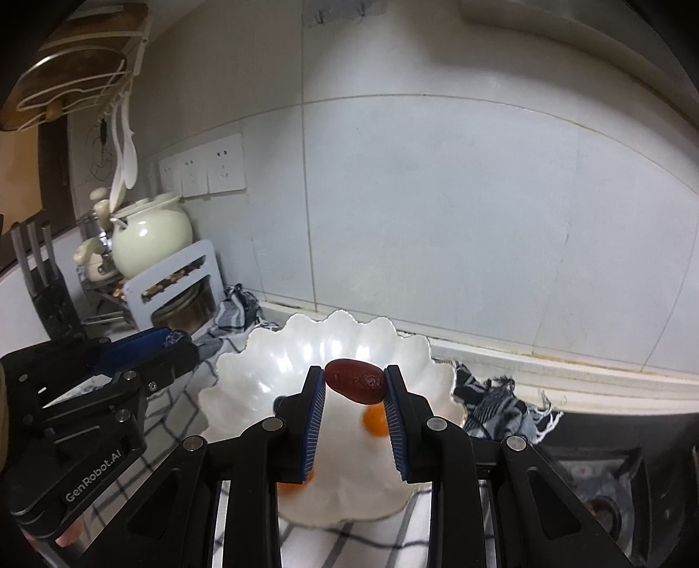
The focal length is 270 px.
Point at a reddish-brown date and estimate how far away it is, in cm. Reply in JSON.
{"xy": [356, 379], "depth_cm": 11.4}
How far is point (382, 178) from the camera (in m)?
0.293
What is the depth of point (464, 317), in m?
0.344
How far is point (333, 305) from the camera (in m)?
0.417
